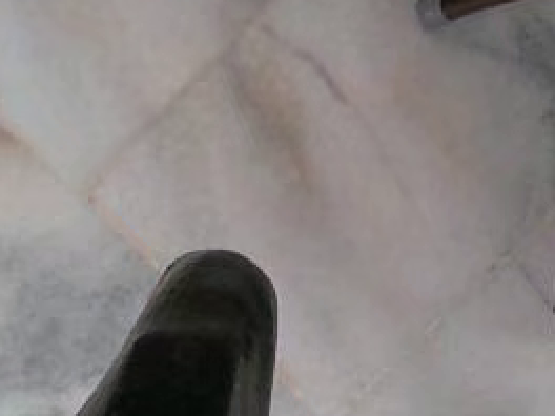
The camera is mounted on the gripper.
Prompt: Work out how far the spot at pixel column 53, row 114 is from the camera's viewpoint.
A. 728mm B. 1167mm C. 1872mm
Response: A

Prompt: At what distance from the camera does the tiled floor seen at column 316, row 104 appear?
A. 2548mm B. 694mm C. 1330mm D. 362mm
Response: B

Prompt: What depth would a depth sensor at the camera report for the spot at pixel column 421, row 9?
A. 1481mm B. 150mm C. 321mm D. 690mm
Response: D

